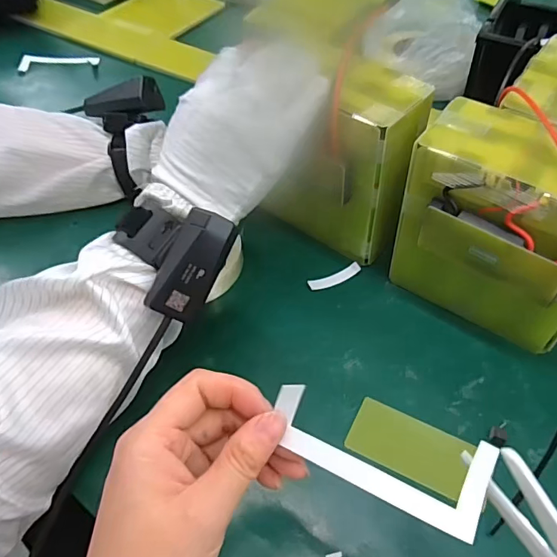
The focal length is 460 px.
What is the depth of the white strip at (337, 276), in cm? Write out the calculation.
Opposite edges: (309, 288), (360, 267)
Actual size ~ 4.9 cm
Size in the image = sqrt((360 - 309)**2 + (288 - 267)**2) = 55 px
Distance from the camera = focal length * actual size / size in the image = 460 * 4.9 / 55 = 41.0 cm
